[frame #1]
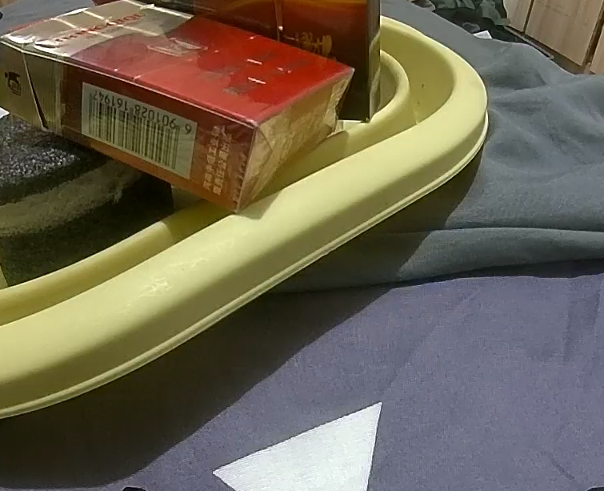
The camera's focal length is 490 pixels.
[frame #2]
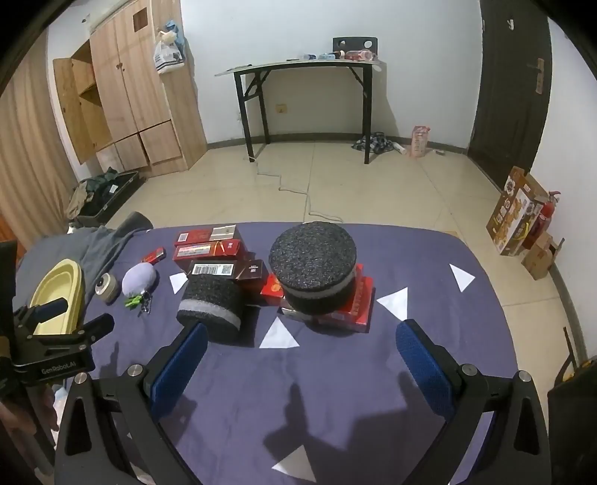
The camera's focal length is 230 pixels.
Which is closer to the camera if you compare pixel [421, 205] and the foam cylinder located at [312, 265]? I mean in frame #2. the foam cylinder located at [312, 265]
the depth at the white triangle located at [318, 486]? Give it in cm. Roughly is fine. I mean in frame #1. about 11 cm
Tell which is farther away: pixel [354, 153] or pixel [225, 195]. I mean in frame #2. pixel [354, 153]
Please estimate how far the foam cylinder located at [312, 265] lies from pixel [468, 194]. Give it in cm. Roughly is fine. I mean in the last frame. about 159 cm
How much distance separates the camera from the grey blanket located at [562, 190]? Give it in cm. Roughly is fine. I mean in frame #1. about 17 cm
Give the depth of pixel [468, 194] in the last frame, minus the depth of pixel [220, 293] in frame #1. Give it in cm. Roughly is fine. 112 cm
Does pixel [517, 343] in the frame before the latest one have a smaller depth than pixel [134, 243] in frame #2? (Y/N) Y
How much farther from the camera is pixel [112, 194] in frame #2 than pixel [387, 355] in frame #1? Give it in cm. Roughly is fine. 122 cm
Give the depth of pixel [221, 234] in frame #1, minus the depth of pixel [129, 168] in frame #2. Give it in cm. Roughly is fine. -149 cm
